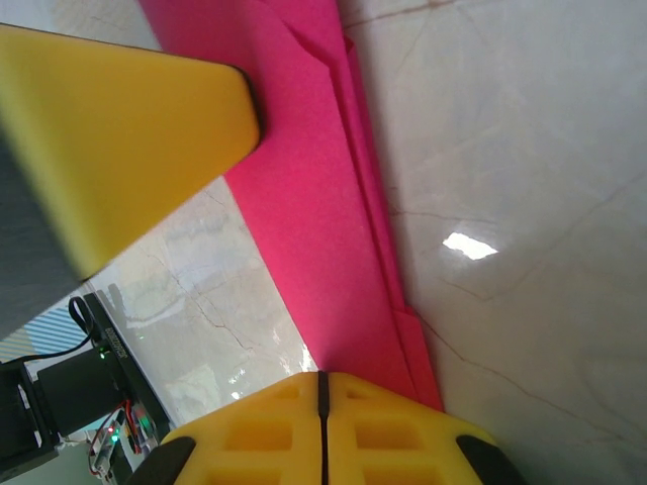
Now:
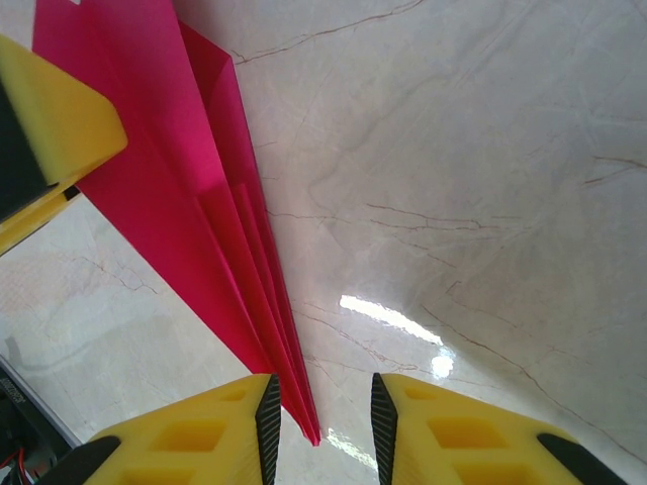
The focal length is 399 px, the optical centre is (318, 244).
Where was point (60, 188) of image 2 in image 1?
moved
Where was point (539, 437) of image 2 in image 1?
on the gripper
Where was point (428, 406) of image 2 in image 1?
on the gripper
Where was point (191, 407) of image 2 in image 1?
on the gripper
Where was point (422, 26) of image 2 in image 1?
out of view
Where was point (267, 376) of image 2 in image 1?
on the gripper
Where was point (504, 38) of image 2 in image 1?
out of view
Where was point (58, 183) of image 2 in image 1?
moved
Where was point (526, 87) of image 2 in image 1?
out of view
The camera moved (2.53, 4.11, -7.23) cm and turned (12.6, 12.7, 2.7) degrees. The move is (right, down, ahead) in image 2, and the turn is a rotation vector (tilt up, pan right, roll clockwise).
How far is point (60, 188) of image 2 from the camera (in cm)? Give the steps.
Match in image 1: it moved, so can't triangulate
Estimated depth ≈ 9.7 cm
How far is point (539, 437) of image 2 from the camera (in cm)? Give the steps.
Match in image 1: it moves with the camera, so can't triangulate
Estimated depth ≈ 6.2 cm
